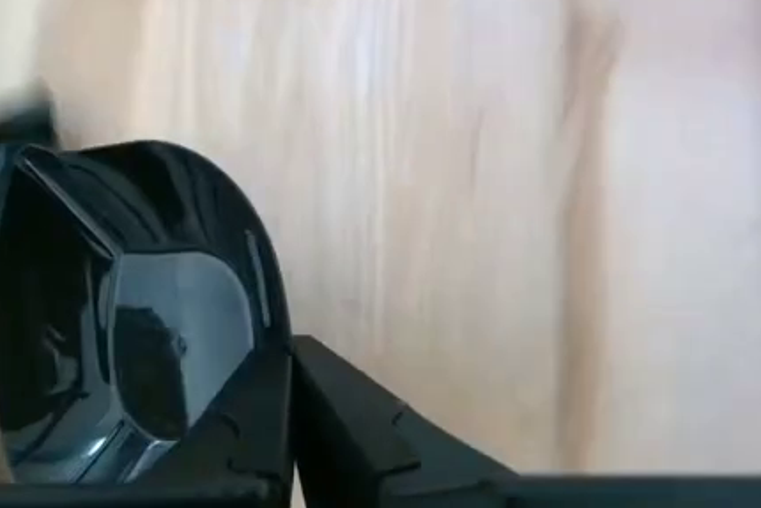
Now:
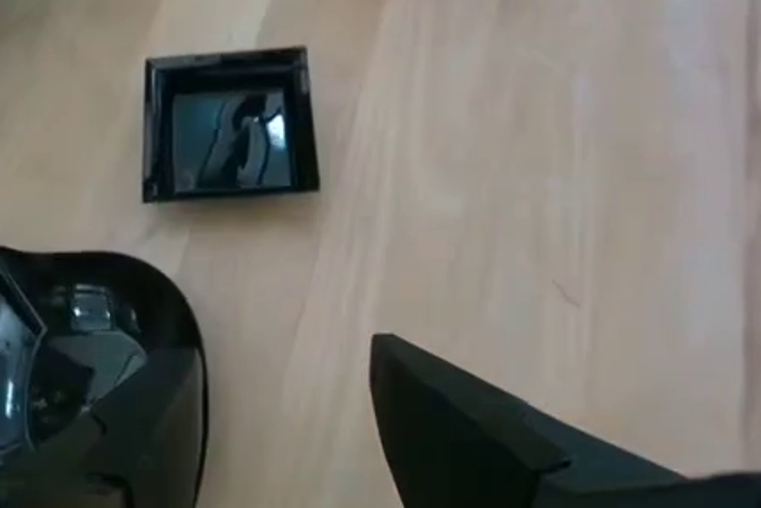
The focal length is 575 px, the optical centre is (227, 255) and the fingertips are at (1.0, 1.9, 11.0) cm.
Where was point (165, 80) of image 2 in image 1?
out of view
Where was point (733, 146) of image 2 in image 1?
[545, 74]
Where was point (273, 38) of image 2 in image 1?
[44, 61]
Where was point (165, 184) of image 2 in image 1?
out of view
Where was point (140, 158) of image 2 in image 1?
out of view
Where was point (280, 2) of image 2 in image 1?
[47, 14]
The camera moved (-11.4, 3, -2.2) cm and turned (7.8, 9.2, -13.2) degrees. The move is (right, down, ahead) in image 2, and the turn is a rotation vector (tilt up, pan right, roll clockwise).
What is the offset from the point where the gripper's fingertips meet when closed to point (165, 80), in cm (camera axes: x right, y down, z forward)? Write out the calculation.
In image 1: out of view, so can't triangulate
Depth: about 22.6 cm
Right of the camera = (x - centre x) * depth / focal length = (165 - 227) * 22.6 / 575 = -2.4 cm
Down from the camera = (y - centre y) * depth / focal length = (80 - 255) * 22.6 / 575 = -6.9 cm
From the fingertips = (right, down, depth) - fingertips = (-2.4, -6.9, 22.6) - (1.0, 1.9, 11.0) = (-3.4, -8.8, 11.6) cm
Between the fingers? no
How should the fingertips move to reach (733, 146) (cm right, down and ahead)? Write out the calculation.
In image 1: (545, 74)
Lens distortion: small
Corrected for the turn = (545, 74) rotated by (-7.8, -9.2, 13.2) degrees = (449, 226)
Shift in x = 449 - 733 = -284 px
Pixels from centre = 449 - 227 = 222 px
Depth = (focal length * move right - pixels from centre * move ahead) / shift = (575 * (-11.4) - 222 * (-2.2)) / (-284) = (-6555 - (-488.4)) / (-284) = -6066.6 / (-284) = 21.4 cm
Right of the camera: about 19.1 cm
Down from the camera: about -4.1 cm
From the fingertips = (right, down, depth) - fingertips = (19.1, -4.1, 21.4) - (1.0, 1.9, 11.0) = (18.1, -6.0, 10.4) cm
Between the fingers? no
